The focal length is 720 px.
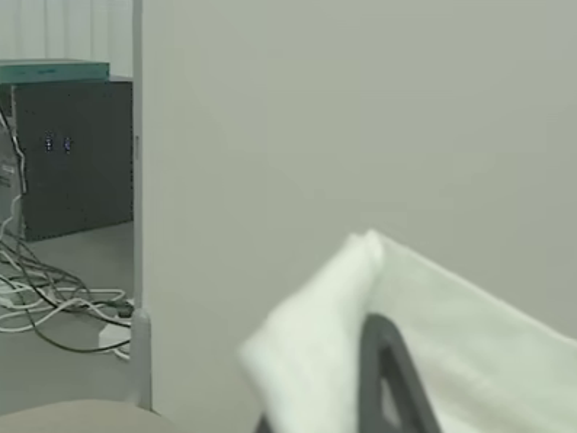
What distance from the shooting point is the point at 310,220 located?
801mm

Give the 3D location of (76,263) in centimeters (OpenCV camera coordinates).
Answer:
(-58.2, 13.2, 200.2)

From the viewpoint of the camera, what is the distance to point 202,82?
3.019 ft

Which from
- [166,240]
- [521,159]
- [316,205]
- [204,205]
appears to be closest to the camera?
[521,159]

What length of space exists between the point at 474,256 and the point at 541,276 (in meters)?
0.07

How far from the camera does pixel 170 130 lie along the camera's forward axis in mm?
992

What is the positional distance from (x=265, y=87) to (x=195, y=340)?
0.39 metres

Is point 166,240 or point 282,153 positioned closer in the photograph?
point 282,153

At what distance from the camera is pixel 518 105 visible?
0.59 m

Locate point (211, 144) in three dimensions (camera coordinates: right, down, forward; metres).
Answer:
(-0.097, -0.090, 0.923)

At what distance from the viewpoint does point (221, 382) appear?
3.185 feet

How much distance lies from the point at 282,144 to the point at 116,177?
61.54 inches

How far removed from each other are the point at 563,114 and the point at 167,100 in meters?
0.57

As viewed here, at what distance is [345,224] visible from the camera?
75.8 cm

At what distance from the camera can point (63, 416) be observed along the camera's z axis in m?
0.59

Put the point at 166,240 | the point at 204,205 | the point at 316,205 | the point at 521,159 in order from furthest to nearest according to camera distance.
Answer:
the point at 166,240 > the point at 204,205 > the point at 316,205 > the point at 521,159

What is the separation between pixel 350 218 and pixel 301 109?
135mm

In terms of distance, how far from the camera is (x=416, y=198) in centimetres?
68.3

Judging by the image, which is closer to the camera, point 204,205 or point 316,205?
point 316,205

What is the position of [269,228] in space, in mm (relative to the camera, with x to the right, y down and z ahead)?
(-23, 15, 857)

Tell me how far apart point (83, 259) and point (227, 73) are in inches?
50.54

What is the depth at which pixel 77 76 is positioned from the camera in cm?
218.4

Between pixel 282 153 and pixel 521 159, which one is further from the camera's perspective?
pixel 282 153
